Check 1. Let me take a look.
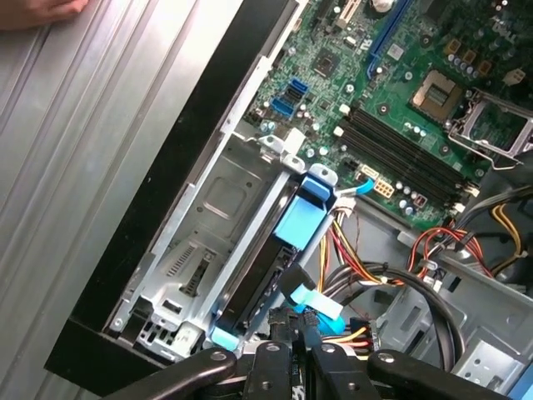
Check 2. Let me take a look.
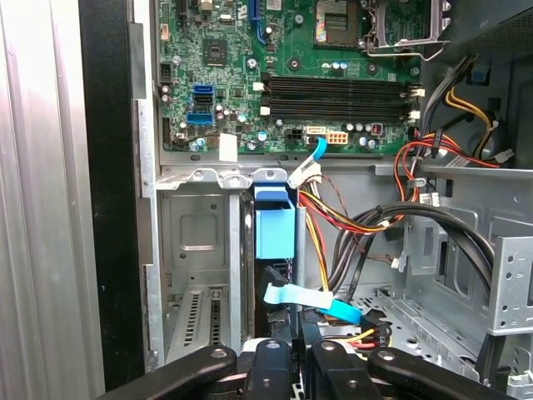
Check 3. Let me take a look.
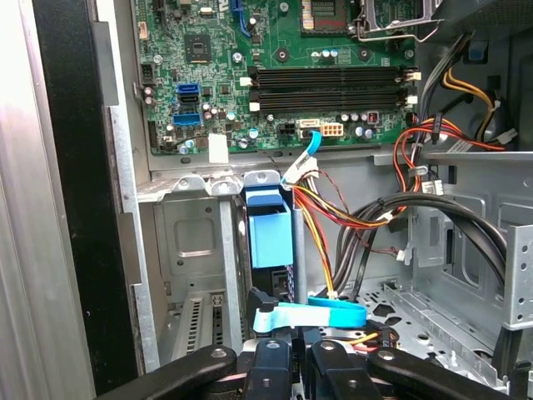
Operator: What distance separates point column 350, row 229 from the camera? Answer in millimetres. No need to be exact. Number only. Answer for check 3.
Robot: 282
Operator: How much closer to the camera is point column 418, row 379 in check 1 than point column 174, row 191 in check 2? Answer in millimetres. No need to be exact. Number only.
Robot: 226
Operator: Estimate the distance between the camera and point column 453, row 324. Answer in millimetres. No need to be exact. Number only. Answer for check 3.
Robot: 271
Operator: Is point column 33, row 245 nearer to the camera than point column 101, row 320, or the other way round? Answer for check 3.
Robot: point column 101, row 320
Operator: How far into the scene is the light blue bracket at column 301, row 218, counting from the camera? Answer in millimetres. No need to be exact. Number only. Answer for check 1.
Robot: 194
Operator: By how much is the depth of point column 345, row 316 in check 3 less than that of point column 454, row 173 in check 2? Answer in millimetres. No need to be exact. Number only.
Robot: 113
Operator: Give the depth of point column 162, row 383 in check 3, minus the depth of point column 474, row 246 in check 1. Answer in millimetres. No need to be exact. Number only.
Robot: -216
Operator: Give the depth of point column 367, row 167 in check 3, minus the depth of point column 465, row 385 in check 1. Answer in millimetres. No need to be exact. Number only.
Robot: 240
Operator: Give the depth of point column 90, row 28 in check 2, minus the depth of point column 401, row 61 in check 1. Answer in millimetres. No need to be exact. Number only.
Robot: -186
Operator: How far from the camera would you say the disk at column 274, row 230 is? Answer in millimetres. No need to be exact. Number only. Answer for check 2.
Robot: 177
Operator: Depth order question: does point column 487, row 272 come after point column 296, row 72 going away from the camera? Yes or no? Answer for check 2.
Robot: no
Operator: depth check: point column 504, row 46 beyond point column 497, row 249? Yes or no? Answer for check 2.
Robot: yes
